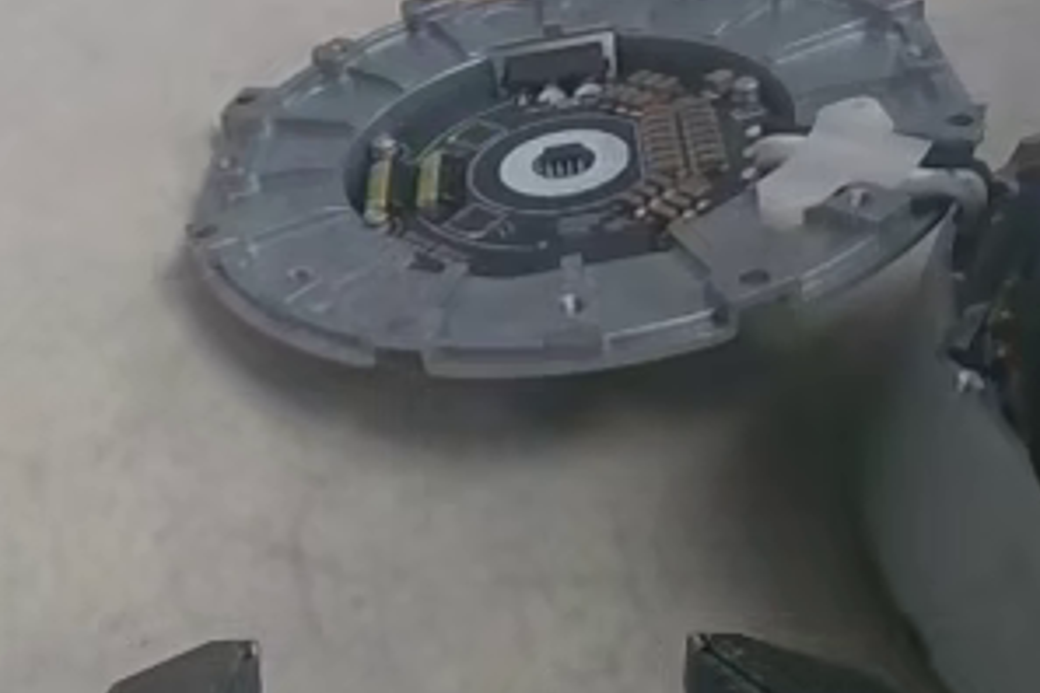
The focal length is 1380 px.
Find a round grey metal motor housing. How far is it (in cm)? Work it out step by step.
Position in the image: (505, 187)
Edges: (189, 241), (964, 96)
Span in pixels = √((964 - 189)² + (241 - 96)²) = 788 px
Actual span ≈ 8.0 cm
Distance = focal length · actual span / span in pixels = 1380 · 8.0 / 788 = 14.0 cm
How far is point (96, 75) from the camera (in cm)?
19.1
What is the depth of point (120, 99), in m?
0.187
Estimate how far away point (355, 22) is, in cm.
19.9
